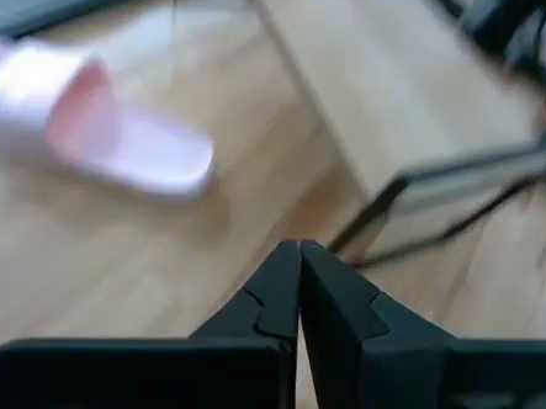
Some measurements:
Under 20 in from my fingertips to the pink slide at (68, 112)?

Yes.

